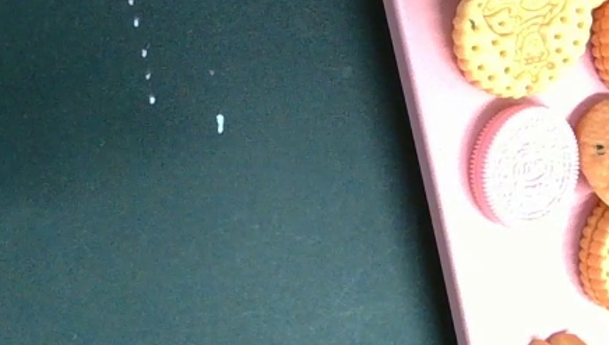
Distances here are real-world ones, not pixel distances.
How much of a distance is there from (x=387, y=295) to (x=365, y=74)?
73 mm

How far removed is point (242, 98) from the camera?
0.570 feet

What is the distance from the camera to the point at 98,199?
16.0 centimetres

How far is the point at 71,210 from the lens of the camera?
15.8 centimetres

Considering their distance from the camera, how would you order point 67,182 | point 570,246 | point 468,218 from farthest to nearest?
point 570,246, point 468,218, point 67,182

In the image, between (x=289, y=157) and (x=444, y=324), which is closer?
(x=289, y=157)

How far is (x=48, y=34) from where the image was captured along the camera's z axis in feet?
0.489

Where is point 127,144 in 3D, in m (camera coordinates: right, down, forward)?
(-0.048, -0.008, 0.162)

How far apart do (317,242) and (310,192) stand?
0.016 metres

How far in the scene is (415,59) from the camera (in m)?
0.181

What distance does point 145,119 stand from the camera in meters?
0.163

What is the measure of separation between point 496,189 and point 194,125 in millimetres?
103

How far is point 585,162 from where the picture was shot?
0.220 meters

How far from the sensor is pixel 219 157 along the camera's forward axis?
0.173 m

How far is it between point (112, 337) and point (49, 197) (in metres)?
0.043

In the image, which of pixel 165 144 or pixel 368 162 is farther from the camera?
pixel 368 162

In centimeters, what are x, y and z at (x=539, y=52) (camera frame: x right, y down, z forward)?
(7.6, -3.9, 19.9)

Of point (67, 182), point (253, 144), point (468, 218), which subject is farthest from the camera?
point (468, 218)

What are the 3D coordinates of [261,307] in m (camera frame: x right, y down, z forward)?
(-0.013, 0.041, 0.186)

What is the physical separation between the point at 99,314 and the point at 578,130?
0.174m

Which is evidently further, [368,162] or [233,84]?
[368,162]

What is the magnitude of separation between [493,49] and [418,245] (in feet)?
0.225

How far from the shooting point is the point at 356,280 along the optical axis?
0.653 ft
